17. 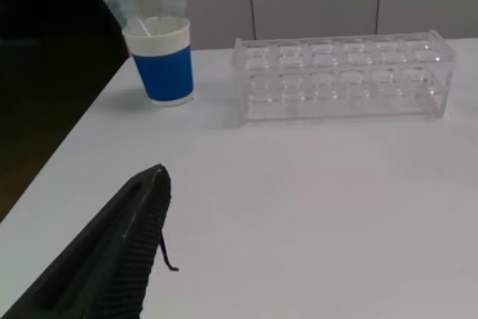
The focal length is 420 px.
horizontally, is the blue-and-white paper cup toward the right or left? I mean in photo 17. left
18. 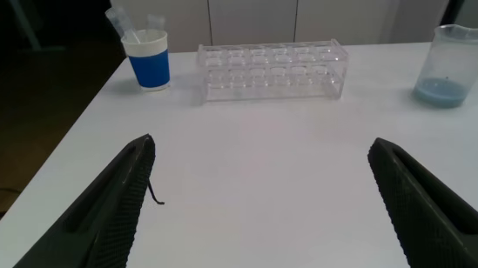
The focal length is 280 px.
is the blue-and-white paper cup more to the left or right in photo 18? left
